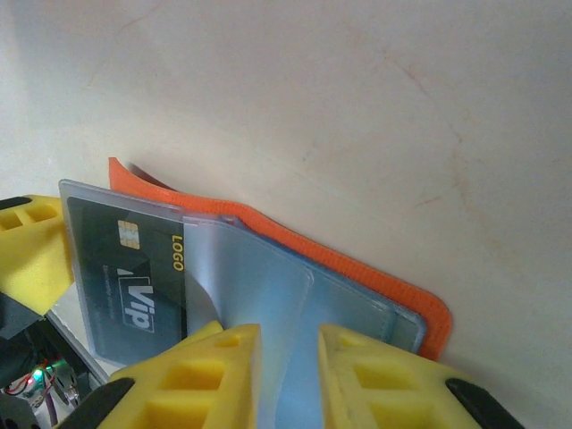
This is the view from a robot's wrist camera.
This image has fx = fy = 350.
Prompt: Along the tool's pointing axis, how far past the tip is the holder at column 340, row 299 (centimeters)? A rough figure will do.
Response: 1 centimeter

